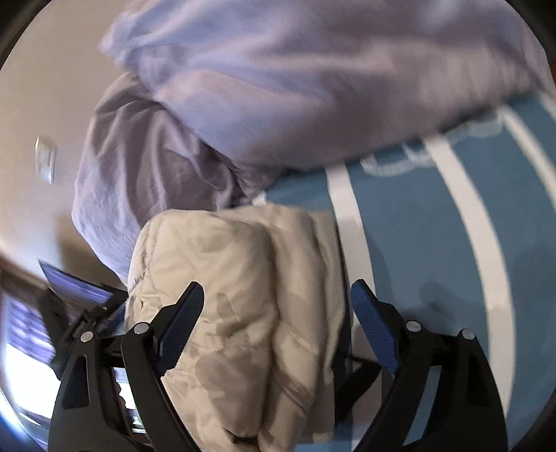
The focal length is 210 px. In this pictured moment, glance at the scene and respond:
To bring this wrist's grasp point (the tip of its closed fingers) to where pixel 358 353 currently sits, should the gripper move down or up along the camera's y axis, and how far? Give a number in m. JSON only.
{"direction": "down", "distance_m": 0.060}

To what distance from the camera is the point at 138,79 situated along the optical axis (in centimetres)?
21.8

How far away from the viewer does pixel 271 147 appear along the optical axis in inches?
8.99

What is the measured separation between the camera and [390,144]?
19.0 centimetres

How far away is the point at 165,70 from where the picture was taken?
18.3cm

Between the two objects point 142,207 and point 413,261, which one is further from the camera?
point 142,207

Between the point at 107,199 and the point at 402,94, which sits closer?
the point at 402,94

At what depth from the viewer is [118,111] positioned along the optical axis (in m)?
0.240

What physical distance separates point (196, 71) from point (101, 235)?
46.9 centimetres

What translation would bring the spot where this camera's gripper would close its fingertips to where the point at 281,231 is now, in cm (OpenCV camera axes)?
(0.2, -3.3, 3.9)

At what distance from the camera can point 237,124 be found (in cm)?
20.4

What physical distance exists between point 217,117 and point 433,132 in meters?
0.226

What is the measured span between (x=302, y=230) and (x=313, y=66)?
0.137 m

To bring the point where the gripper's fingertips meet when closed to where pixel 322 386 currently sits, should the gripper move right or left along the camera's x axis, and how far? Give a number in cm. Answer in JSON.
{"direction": "right", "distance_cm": 3.2}

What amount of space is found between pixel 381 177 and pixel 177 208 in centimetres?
31.1

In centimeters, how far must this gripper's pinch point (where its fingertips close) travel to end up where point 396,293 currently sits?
9.1

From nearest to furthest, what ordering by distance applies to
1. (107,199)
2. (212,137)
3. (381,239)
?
(381,239) < (212,137) < (107,199)

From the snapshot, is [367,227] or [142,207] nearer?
[367,227]

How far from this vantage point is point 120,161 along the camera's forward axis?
0.282 metres

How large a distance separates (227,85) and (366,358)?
0.263 metres

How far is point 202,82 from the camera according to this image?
6.86 inches

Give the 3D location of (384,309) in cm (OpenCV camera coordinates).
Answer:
(4.9, 3.8, 8.4)

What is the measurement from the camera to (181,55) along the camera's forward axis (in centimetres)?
16.1

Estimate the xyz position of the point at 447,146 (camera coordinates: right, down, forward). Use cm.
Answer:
(16.0, -7.6, 14.4)

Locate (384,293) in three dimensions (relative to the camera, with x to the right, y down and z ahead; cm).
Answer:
(8.3, 5.1, 14.6)

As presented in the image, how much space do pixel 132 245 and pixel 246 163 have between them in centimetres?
34.6

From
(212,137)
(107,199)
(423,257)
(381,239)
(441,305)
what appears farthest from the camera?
(107,199)
